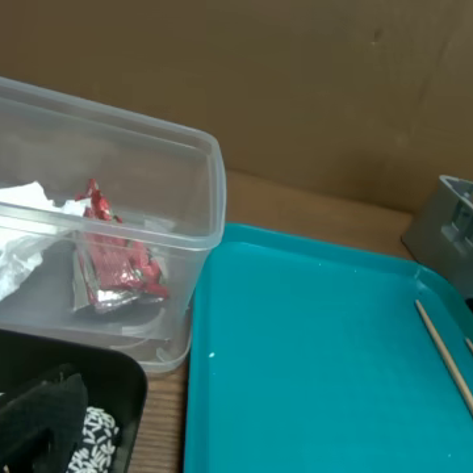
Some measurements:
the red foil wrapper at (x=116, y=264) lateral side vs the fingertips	Left
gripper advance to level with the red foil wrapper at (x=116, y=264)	15.7 centimeters
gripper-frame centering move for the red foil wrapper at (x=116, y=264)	10.8 centimeters to the left, 5.8 centimeters down
